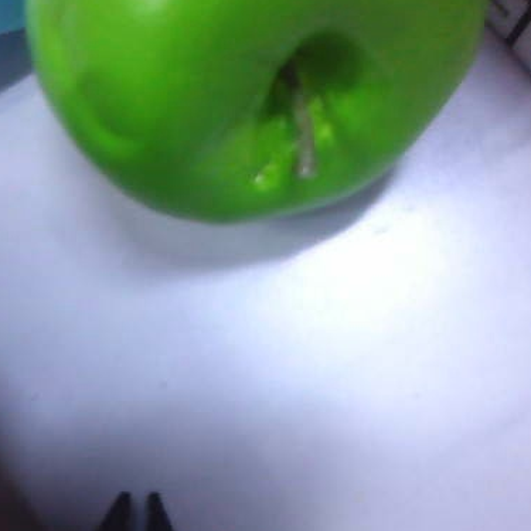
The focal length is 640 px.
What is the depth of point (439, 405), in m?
0.138
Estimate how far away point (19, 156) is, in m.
0.162
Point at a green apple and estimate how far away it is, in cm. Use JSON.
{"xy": [261, 57], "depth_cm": 9.1}
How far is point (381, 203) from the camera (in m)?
0.148
